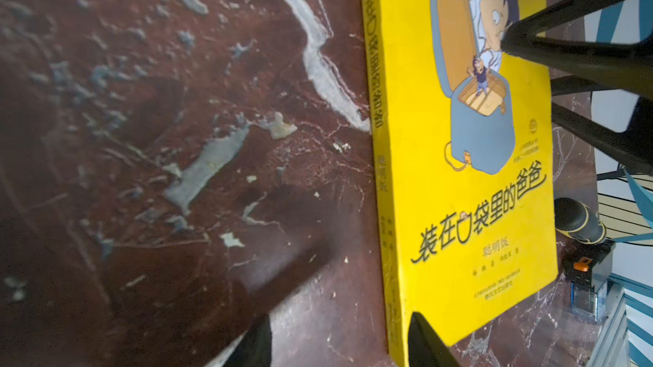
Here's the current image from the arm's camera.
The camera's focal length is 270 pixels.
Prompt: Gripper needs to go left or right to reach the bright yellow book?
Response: right

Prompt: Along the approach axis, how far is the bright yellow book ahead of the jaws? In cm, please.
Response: 7.8 cm

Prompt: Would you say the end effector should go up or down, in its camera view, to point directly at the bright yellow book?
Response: up

